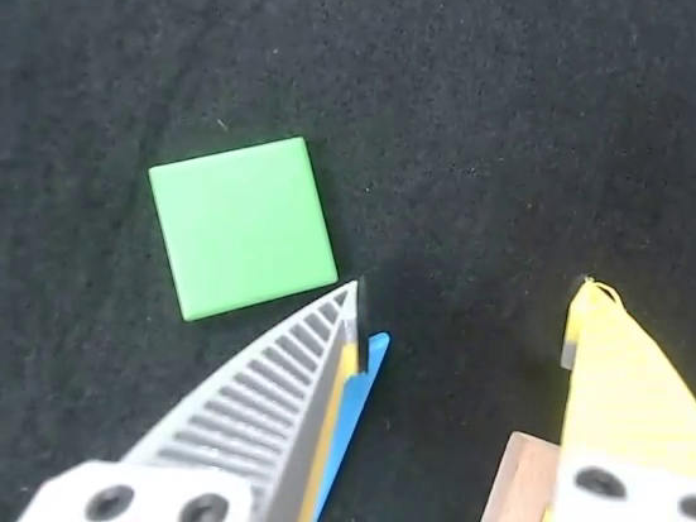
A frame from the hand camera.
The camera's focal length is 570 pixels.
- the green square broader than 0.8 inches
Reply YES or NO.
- YES
